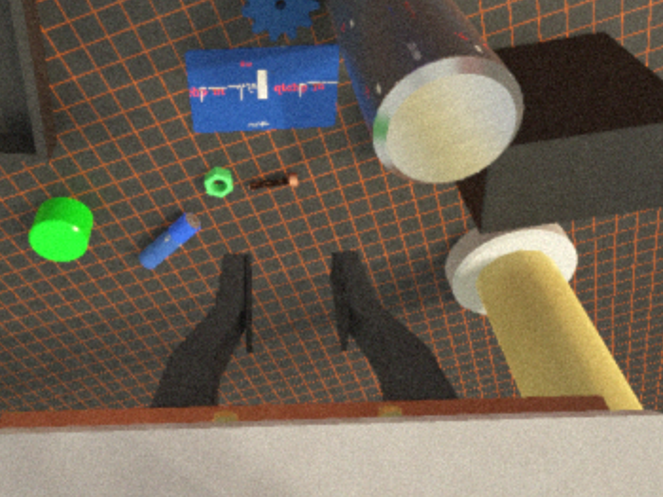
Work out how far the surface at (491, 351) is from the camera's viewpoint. 21.6 in.
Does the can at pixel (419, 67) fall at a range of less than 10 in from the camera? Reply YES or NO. YES.
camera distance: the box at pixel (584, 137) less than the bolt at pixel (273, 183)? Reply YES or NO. YES.
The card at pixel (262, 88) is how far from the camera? 13.0 in.
